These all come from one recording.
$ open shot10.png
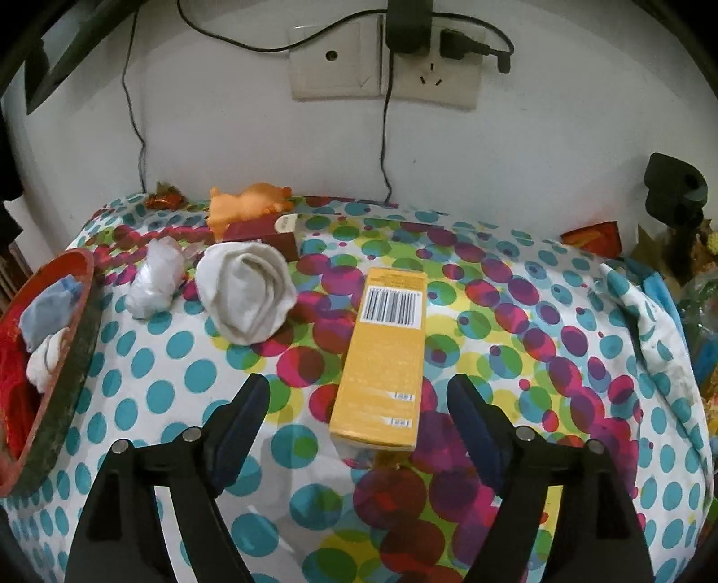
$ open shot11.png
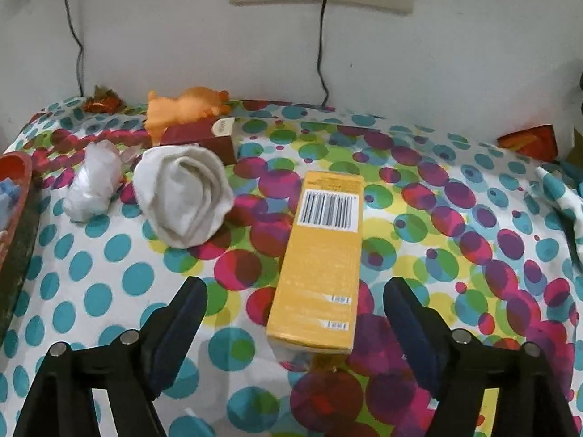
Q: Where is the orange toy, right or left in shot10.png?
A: left
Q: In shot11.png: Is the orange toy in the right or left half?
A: left
